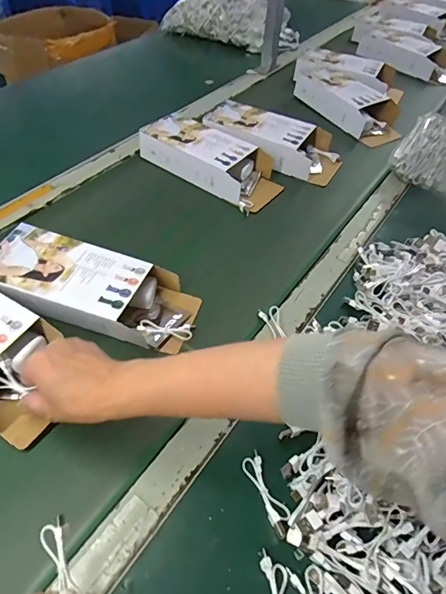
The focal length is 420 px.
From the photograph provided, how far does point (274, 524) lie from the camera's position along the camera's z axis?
370mm

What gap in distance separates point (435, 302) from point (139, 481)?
1.247 feet

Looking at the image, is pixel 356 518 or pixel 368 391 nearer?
pixel 368 391

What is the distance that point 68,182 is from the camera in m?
0.692

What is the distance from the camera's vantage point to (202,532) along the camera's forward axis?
369 mm

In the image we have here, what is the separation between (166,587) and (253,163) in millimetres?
614

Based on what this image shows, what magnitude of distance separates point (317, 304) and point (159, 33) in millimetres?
1084

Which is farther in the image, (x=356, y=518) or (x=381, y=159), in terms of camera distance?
(x=381, y=159)

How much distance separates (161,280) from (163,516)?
273 millimetres

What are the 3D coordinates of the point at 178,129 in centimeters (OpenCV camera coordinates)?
(-7.8, -29.1, 72.8)

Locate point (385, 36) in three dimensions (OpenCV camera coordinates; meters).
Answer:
(0.415, -0.664, 1.068)

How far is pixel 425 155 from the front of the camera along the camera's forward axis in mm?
689

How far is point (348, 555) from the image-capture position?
354 mm

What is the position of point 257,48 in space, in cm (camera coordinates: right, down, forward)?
(8.9, -64.6, 108.8)

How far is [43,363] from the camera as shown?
0.364 metres

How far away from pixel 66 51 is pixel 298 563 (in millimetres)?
2296

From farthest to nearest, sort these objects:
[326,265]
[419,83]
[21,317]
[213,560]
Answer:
[419,83] > [326,265] > [21,317] > [213,560]

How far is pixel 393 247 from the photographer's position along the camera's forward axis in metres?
0.609

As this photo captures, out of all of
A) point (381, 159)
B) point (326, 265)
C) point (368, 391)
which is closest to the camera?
point (368, 391)

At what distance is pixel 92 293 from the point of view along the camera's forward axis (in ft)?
1.586

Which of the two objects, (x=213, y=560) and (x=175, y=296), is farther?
(x=175, y=296)

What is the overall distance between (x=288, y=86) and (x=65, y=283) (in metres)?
0.801

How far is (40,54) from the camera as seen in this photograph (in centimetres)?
197.5
